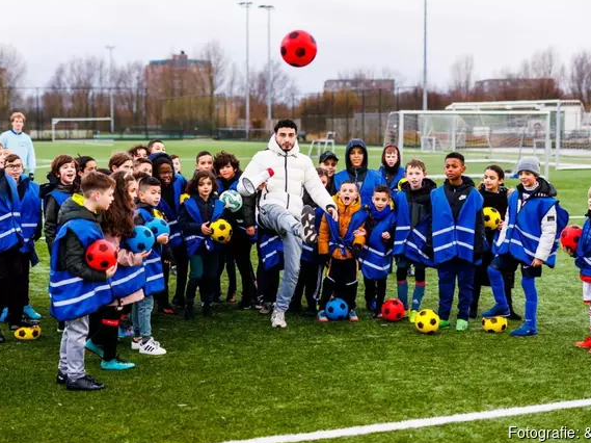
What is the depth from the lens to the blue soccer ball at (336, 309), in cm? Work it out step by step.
Edges: (324, 309), (348, 309)
Physical size across the view ~ 24.9 cm
Apparent size = 348 - 324 = 24 px
Focal length ~ 800 px
Depth = focal length * physical size / apparent size = 800 * 24.9 / 24 = 830.0 cm
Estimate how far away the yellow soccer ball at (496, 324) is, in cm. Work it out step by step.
Edges: (481, 325), (507, 323)
Physical size across the view ~ 26.0 cm
Apparent size = sqrt((507 - 481)**2 + (325 - 323)**2) = 26 px
Depth = focal length * physical size / apparent size = 800 * 26.0 / 26 = 800.0 cm
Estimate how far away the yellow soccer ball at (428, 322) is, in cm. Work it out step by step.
Edges: (413, 321), (440, 321)
Physical size across the view ~ 26.0 cm
Apparent size = 440 - 413 = 27 px
Depth = focal length * physical size / apparent size = 800 * 26.0 / 27 = 770.4 cm
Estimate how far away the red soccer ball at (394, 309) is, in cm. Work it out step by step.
Edges: (380, 309), (405, 309)
Physical size across the view ~ 25.9 cm
Apparent size = 405 - 380 = 25 px
Depth = focal length * physical size / apparent size = 800 * 25.9 / 25 = 828.8 cm
